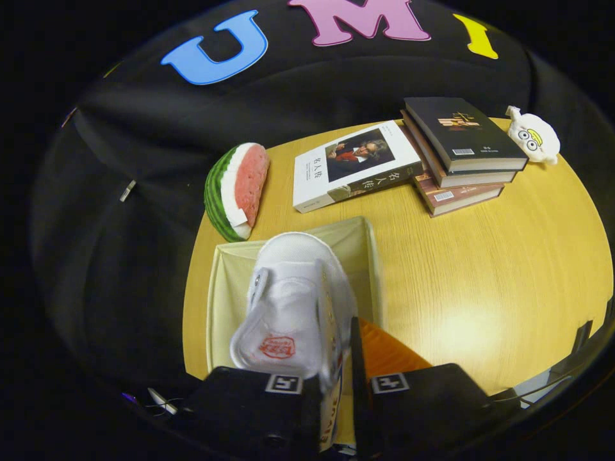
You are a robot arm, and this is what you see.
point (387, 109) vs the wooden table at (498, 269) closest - The wooden table at (498, 269)
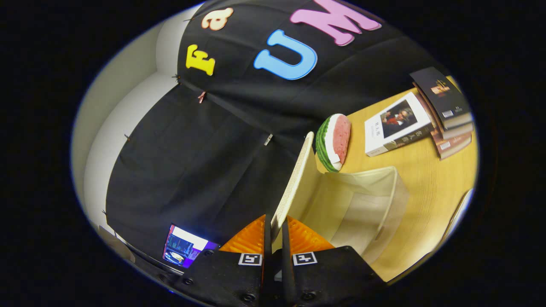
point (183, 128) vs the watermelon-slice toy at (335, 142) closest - The watermelon-slice toy at (335, 142)
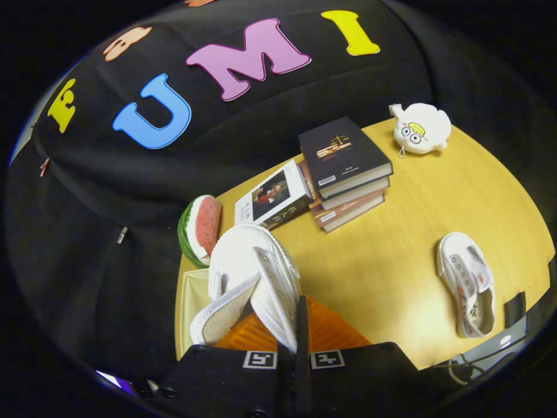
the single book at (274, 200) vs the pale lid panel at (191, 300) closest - The pale lid panel
